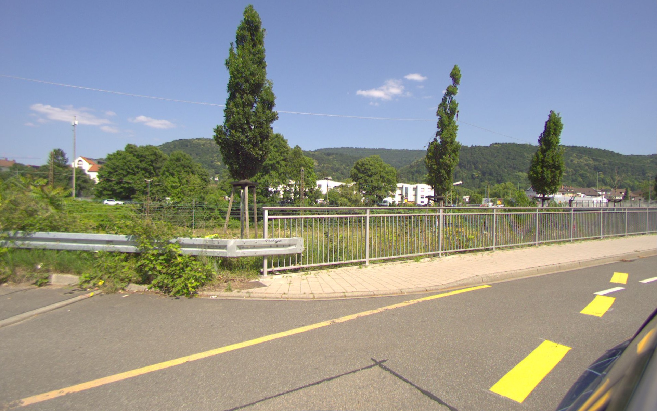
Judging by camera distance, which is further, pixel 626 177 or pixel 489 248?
pixel 626 177

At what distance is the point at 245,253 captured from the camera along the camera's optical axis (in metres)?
6.25

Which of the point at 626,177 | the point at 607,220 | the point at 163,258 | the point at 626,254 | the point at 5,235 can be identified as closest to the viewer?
the point at 163,258

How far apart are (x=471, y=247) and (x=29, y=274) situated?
420 inches

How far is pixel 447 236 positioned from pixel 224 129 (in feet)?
23.3

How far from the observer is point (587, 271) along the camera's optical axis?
7749mm

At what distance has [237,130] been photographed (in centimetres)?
802

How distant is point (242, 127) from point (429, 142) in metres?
7.22

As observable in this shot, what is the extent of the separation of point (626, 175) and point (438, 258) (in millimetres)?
17372

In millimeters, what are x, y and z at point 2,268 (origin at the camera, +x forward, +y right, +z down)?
(5883, -5569, 1107)

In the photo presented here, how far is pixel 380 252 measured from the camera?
8.55 m

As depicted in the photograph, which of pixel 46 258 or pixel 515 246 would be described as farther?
pixel 515 246

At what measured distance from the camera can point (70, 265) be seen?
236 inches

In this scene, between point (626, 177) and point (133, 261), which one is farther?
point (626, 177)

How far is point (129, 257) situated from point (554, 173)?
16.7 metres

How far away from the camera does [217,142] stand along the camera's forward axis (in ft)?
27.5

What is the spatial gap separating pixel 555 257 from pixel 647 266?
203 cm

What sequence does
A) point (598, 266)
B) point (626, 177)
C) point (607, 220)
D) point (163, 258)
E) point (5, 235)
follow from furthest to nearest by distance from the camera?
point (626, 177) → point (607, 220) → point (598, 266) → point (5, 235) → point (163, 258)

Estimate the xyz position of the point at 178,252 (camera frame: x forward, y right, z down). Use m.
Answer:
(5.74, -2.46, 0.83)

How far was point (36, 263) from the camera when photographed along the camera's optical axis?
233 inches

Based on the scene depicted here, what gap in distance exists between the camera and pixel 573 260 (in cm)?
868

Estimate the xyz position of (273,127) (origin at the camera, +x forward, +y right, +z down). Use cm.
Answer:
(861, -127, -181)

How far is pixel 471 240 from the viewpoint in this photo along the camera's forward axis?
10237 mm
